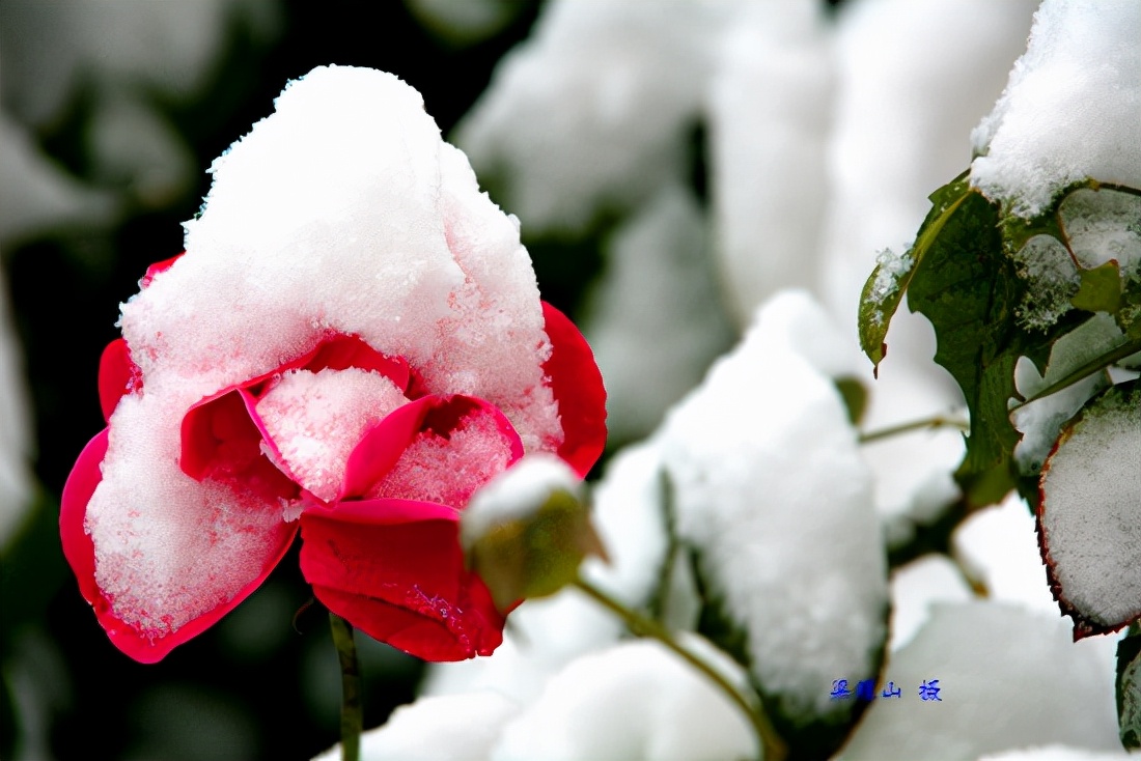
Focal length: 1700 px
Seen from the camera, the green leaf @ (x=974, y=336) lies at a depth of 22 cm.
